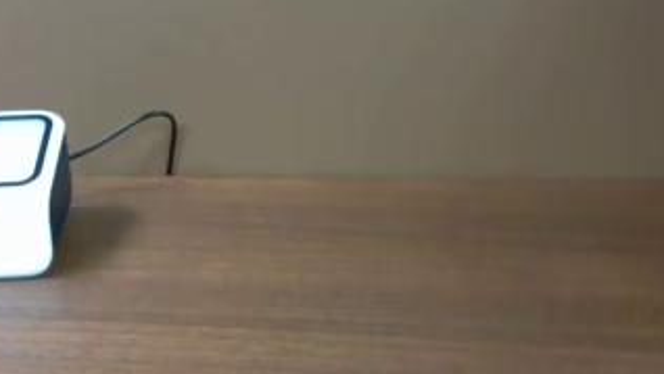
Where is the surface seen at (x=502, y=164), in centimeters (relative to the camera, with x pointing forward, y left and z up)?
(63.2, -15.2, 2.1)

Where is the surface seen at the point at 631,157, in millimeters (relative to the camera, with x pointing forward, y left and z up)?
(630, -263, 26)

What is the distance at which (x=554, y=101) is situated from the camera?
23.86 inches

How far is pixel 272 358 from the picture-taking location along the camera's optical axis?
0.398 metres

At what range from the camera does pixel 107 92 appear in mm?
598

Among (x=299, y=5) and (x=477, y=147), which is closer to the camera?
(x=299, y=5)

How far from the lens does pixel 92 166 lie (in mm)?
630

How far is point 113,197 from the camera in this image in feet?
1.929

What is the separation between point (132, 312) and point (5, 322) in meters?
0.082

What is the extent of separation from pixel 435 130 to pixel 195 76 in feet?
0.717

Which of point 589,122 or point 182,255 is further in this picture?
point 589,122

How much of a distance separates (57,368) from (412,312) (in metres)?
0.223

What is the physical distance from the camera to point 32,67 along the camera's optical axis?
1.924 ft

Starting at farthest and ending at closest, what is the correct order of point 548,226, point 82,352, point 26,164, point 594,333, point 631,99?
1. point 631,99
2. point 548,226
3. point 26,164
4. point 594,333
5. point 82,352

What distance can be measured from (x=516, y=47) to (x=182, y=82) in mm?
287

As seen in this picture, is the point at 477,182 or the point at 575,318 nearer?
the point at 575,318

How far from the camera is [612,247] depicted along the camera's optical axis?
52.8 cm

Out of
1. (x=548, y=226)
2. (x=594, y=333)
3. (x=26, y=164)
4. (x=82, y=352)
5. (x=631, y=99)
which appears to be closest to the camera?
(x=82, y=352)

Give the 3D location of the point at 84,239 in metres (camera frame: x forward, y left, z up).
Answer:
(0.520, 0.197, -0.041)

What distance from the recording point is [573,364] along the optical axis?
404mm

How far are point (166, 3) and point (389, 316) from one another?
0.322 meters

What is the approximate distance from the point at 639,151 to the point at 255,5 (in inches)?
14.22

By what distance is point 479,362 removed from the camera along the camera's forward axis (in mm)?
403
